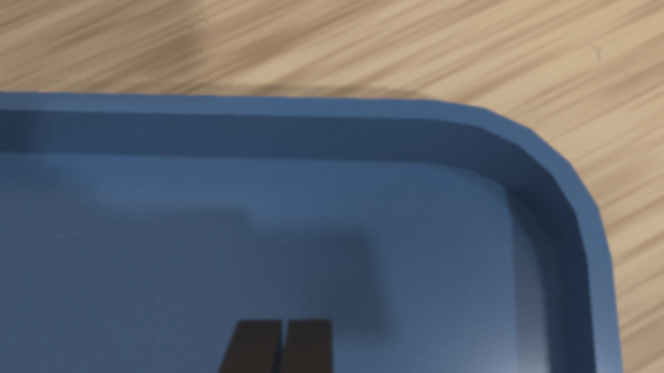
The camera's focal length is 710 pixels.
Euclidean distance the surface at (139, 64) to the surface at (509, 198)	11.2 cm
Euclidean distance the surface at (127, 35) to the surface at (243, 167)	6.0 cm
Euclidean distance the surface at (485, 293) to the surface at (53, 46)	14.5 cm
